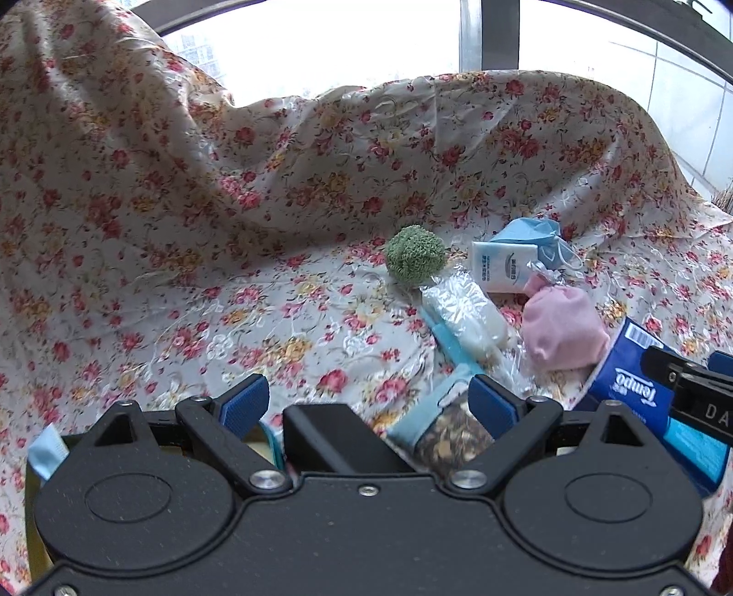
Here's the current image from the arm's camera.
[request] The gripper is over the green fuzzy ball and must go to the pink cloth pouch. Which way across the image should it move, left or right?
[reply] Right
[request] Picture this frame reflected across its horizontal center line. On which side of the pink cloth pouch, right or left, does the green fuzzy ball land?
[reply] Left
